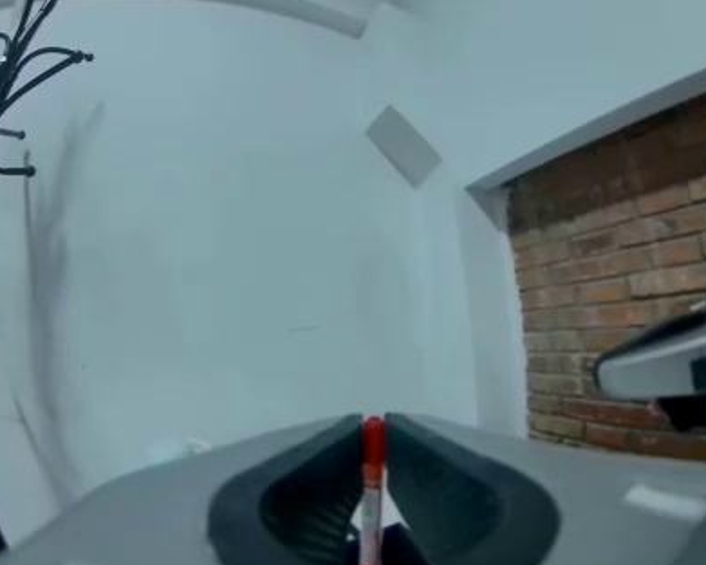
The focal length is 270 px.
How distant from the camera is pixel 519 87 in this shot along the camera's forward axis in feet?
1.609

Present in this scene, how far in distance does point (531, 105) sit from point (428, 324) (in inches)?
23.79

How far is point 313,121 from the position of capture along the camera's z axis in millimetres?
678

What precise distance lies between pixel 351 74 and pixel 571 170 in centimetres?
71.8

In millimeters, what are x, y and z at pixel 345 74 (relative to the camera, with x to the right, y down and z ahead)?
(-28, -673, 755)

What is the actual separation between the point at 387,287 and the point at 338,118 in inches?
19.95

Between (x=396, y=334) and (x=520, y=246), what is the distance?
16.74 inches

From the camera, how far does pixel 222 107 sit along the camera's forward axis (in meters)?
0.573

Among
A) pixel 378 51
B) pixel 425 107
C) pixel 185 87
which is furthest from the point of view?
pixel 378 51

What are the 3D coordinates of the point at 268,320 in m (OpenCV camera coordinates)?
(-0.180, 0.080, 0.562)

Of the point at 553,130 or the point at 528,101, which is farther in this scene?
the point at 528,101

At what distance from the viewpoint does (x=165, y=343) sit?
46.7 centimetres

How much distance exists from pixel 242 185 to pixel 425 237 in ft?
1.631

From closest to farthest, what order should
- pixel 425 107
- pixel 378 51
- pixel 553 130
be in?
pixel 553 130 < pixel 425 107 < pixel 378 51

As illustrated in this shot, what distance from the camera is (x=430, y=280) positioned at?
0.737 metres

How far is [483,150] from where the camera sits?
60.5cm

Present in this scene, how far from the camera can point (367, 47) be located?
769 millimetres

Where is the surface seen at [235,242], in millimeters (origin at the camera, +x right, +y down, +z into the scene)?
(-250, -85, 554)

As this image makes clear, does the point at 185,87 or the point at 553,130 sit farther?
the point at 185,87

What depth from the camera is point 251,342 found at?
0.541 m

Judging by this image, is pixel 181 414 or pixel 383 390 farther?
pixel 383 390

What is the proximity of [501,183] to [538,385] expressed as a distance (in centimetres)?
58.5

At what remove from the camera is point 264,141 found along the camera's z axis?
0.611m
